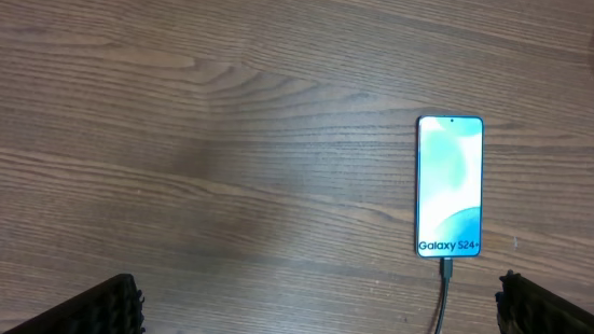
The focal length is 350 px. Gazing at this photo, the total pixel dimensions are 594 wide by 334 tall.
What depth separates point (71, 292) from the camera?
0.36 meters

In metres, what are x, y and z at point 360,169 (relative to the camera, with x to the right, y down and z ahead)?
(0.070, 0.003, 0.382)

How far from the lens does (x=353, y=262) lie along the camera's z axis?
1.258 feet

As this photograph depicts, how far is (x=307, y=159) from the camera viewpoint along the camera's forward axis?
1.240 feet

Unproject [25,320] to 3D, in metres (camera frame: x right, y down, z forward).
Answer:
(-0.277, 0.157, 0.364)

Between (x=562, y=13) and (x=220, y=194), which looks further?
(x=562, y=13)

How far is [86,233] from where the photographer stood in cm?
36.3

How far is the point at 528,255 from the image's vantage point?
398 millimetres

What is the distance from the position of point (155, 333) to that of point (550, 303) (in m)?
0.39

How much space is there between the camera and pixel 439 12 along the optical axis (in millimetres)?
386

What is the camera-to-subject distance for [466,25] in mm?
389

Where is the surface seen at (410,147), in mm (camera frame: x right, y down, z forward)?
(126, -22, 386)

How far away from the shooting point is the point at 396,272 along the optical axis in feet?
1.27

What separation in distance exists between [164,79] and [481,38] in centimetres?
35.1

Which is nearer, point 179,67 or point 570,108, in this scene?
point 179,67

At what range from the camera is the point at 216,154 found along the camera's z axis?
37.1 cm

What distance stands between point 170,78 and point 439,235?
333mm

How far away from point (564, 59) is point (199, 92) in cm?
41.9

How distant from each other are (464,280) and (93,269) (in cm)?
40.4

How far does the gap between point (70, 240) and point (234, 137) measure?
0.644ft

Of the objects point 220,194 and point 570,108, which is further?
point 570,108
